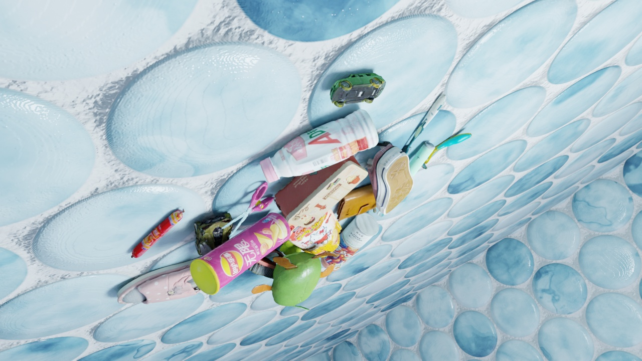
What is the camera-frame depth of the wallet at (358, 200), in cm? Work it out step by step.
Edges: (337, 211), (375, 198)
Real size across the line of sight ≈ 9.7 cm
Apparent size = sqrt((375 - 337)^2 + (211 - 198)^2) = 40 px
Focal length ≈ 460 px
Depth = focal length * real size / apparent size = 460 * 9.7 / 40 = 111.5 cm
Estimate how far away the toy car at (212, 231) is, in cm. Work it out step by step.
Edges: (229, 213), (199, 255)
Real size across the line of sight ≈ 10.0 cm
Apparent size = sqrt((229 - 199)^2 + (255 - 213)^2) = 52 px
Depth = focal length * real size / apparent size = 460 * 10.0 / 52 = 88.5 cm
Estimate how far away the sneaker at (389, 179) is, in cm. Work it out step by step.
Edges: (383, 146), (396, 206)
Real size across the line of sight ≈ 12.7 cm
Apparent size = sqrt((396 - 383)^2 + (206 - 146)^2) = 61 px
Depth = focal length * real size / apparent size = 460 * 12.7 / 61 = 95.8 cm
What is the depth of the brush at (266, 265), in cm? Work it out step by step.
Edges: (277, 249), (263, 276)
Real size across the line of sight ≈ 7.3 cm
Apparent size = sqrt((277 - 263)^2 + (276 - 249)^2) = 30 px
Depth = focal length * real size / apparent size = 460 * 7.3 / 30 = 111.9 cm
